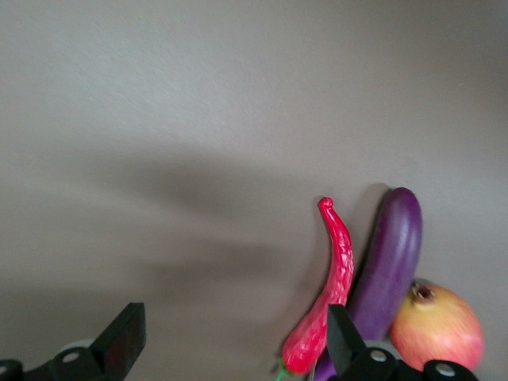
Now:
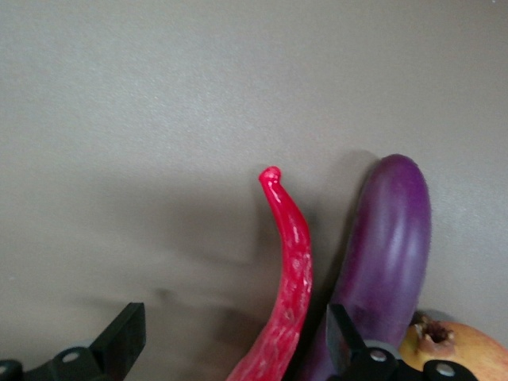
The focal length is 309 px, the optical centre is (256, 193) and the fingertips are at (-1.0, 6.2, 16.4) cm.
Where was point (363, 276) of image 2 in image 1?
[383, 262]
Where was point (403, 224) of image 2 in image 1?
[407, 232]
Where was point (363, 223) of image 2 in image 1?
[383, 231]
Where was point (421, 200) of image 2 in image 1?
[417, 217]
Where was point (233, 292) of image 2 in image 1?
[301, 274]
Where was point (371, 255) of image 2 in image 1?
[388, 251]
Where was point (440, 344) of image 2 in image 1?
[426, 298]
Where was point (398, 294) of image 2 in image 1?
[403, 272]
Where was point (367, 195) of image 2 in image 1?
[384, 214]
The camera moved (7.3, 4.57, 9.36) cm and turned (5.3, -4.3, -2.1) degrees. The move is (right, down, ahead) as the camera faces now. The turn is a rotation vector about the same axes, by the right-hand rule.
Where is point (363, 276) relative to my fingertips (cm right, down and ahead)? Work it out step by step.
Match in image 1: (383, 262)
Lens distortion: small
Corrected for the turn = (383, 262) rotated by (-5.3, 4.3, 2.1) degrees = (412, 301)
Disparity in x = 412 - 363 = 49 px
Pixels from centre = 412 - 256 = 156 px
Depth = (focal length · move right - pixels from centre · move ahead) / disparity = (309 · 7.3 - 156 · 9.36) / 49 = (2255.7 - 1460.16) / 49 = 795.54 / 49 = 16.2 cm
Right of the camera = (x - centre x) · depth / focal length = (363 - 256) · 16.2 / 309 = 5.6 cm
Down from the camera = (y - centre y) · depth / focal length = (276 - 193) · 16.2 / 309 = 4.4 cm
Offset = (right, down, depth) - fingertips = (5.6, 4.4, 16.2) - (-1.0, 6.2, 16.4) = (6.6, -1.8, -0.2) cm
Would closing now pinch that exact spot? no
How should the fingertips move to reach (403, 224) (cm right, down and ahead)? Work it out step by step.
Match in image 1: (407, 232)
Lens distortion: small
Corrected for the turn = (407, 232) rotated by (-5.3, 4.3, 2.1) degrees = (438, 270)
Disparity in y = 270 - 224 = 46 px
Pixels from centre = 270 - 193 = 77 px
Depth = (focal length · move down - pixels from centre · move ahead) / disparity = (309 · 4.57 - 77 · 9.36) / 46 = (1412.13 - 720.72) / 46 = 691.41 / 46 = 15.0 cm
Right of the camera = (x - centre x) · depth / focal length = (403 - 256) · 15.0 / 309 = 7.1 cm
Down from the camera = (y - centre y) · depth / focal length = (224 - 193) · 15.0 / 309 = 1.5 cm
Offset = (right, down, depth) - fingertips = (7.1, 1.5, 15.0) - (-1.0, 6.2, 16.4) = (8.1, -4.7, -1.4) cm
Would closing now pinch that exact spot? no
